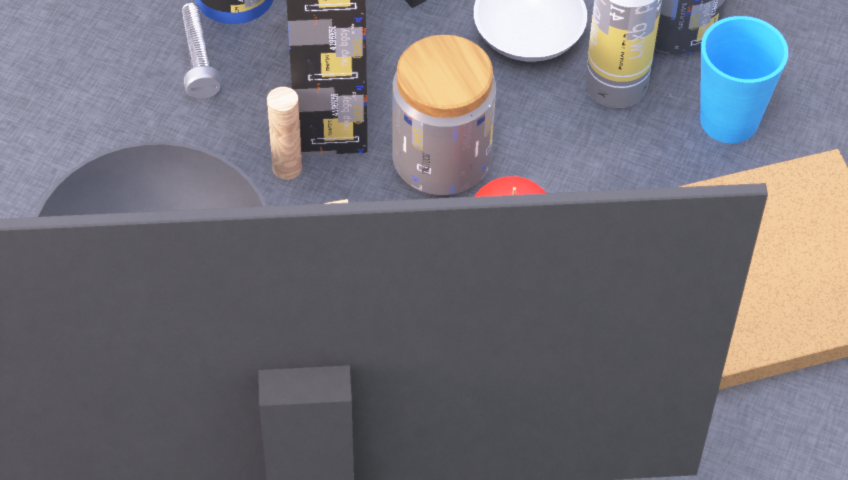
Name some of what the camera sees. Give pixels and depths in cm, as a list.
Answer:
- cup (739,59): 169.3 cm
- bowl (530,26): 176.8 cm

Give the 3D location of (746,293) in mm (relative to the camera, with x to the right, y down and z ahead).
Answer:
(249, 41, 1594)

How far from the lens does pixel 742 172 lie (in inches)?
65.39

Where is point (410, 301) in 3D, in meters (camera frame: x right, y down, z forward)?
(-0.008, 0.036, 1.197)

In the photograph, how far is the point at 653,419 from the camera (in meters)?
1.330

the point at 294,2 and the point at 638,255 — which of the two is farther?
the point at 294,2

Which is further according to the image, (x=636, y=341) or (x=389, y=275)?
(x=636, y=341)

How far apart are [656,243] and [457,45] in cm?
48.2

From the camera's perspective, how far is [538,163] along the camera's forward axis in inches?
66.49

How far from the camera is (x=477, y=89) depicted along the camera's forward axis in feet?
5.201

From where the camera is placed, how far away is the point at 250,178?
5.499 ft

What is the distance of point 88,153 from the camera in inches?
66.47

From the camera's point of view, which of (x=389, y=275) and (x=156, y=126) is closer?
(x=389, y=275)

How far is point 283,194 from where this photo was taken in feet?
5.470

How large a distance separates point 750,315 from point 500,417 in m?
0.340

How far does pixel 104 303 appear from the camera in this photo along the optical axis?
1.178 metres

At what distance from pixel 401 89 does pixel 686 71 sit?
287 millimetres

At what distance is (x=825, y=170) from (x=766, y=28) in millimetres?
124
